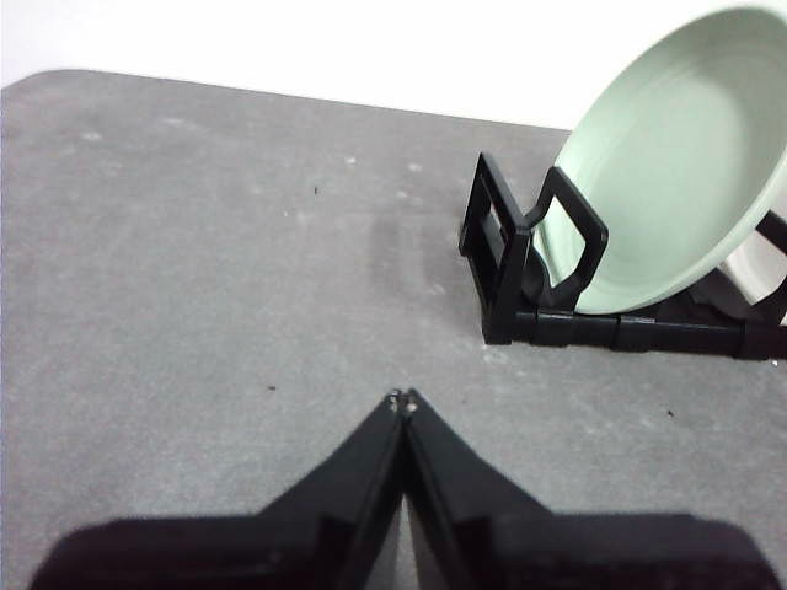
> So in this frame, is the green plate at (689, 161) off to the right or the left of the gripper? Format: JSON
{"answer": "right"}
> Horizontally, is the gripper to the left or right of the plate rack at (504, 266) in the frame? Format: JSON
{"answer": "left"}
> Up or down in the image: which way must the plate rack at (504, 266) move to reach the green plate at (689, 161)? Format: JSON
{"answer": "up"}
